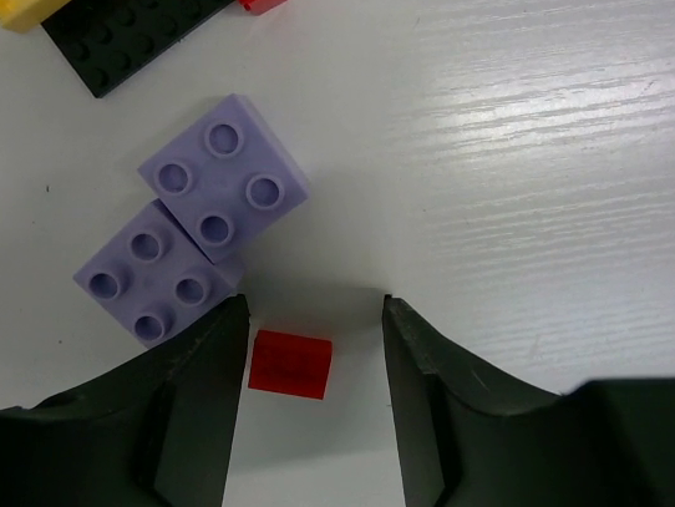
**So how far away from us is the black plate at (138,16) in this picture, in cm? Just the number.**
12.6

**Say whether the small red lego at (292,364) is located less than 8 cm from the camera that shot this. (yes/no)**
no

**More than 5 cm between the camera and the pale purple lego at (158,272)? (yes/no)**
yes

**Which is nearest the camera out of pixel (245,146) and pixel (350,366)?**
pixel (245,146)

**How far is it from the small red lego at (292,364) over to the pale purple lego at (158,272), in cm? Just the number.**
4.9

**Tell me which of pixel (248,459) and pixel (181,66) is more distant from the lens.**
pixel (248,459)

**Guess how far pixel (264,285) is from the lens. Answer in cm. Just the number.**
15.0

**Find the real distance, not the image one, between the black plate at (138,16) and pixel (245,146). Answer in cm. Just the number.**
4.7

